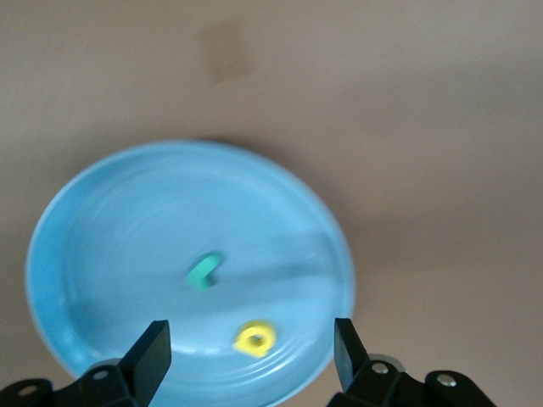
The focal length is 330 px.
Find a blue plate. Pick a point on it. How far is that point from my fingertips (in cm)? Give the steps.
Where the fingertips would meet: at (253, 331), depth: about 16.4 cm
Blue plate: at (120, 242), depth: about 21.0 cm
Ahead = object depth - fingertip depth = 21.0 - 16.4 = 4.6 cm
Right of the fingertips: about -8.8 cm
Down from the fingertips: about -4.0 cm
Distance = sqrt(ahead^2 + right^2 + down^2) = sqrt(4.6^2 + (-8.8)^2 + (-4.0)^2) = 10.7 cm
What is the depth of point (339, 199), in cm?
21.2
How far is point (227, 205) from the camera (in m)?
0.20
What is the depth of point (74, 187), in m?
0.18
